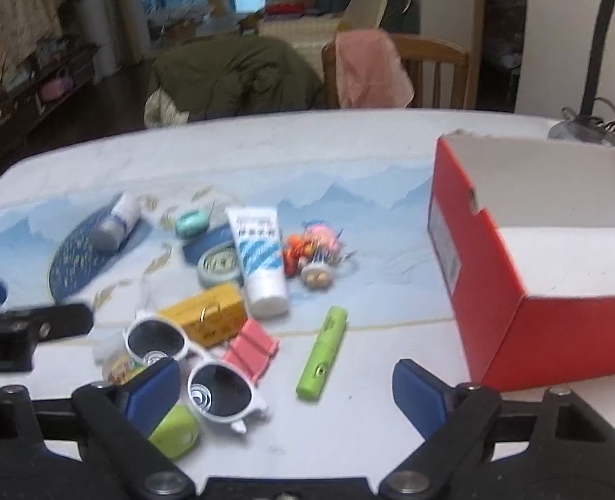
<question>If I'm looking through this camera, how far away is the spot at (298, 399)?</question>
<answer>0.286 m</answer>
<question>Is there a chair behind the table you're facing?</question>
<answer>Yes, a wooden one.</answer>
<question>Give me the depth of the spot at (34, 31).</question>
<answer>2.813 m</answer>
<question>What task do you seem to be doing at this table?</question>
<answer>Probably putting the small items into the open box.</answer>
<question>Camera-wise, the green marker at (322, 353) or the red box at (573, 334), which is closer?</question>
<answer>the red box</answer>
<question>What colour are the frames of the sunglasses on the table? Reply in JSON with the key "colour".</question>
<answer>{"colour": "white"}</answer>
